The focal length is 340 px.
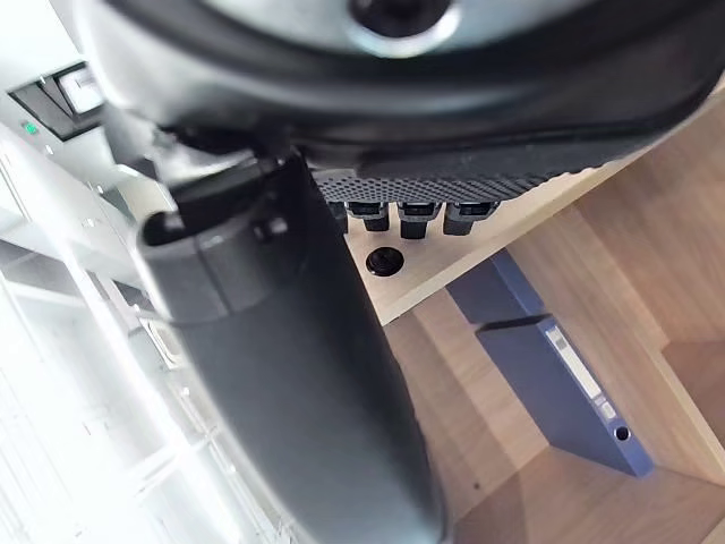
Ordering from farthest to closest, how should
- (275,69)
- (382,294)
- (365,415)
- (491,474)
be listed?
(491,474) → (382,294) → (365,415) → (275,69)

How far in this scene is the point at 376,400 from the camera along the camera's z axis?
65 mm

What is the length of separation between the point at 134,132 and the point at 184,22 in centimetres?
2.0

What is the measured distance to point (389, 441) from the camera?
0.219 ft

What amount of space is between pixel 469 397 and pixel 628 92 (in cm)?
65.5

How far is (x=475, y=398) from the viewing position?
2.083ft

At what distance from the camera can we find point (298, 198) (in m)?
0.055

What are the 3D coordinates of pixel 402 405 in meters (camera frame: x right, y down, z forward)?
(0.007, 0.027, 0.071)

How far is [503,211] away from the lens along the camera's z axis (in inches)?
6.70

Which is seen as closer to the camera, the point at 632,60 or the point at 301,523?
the point at 632,60

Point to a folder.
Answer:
(562,381)

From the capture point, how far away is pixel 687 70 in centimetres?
4.6

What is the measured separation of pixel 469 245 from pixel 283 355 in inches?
4.80

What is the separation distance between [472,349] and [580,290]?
9.21 inches

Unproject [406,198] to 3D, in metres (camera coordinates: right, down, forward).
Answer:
(0.010, -0.022, 0.098)

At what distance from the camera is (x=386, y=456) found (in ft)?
0.218

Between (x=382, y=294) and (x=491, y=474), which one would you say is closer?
(x=382, y=294)

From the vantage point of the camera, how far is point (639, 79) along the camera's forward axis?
46mm
